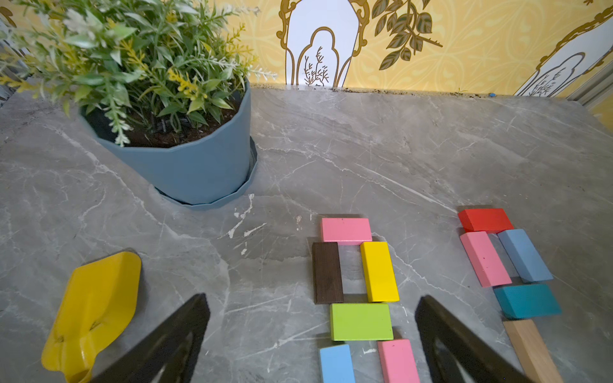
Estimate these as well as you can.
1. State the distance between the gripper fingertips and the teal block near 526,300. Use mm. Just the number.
297
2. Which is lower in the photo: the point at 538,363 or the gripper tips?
The point at 538,363
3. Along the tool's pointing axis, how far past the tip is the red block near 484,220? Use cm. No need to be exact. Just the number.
18
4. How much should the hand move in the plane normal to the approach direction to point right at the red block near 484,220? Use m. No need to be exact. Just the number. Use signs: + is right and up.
(+0.24, -0.08)
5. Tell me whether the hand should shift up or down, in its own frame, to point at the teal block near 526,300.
down
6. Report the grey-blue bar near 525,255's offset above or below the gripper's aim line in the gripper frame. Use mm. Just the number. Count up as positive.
-107
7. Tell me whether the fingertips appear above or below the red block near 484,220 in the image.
Below
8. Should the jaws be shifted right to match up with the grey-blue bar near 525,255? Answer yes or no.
Yes
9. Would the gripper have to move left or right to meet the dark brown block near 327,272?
right
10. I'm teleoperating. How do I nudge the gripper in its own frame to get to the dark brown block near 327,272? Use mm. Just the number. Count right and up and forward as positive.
(+21, -97, +106)
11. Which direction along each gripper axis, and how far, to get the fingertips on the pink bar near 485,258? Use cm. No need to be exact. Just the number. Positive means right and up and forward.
(+22, -11, +14)
